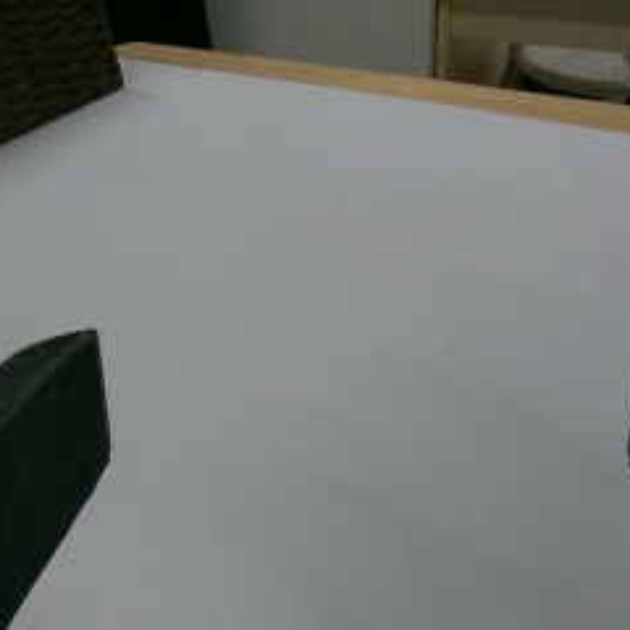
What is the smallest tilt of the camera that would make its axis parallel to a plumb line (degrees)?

48 deg

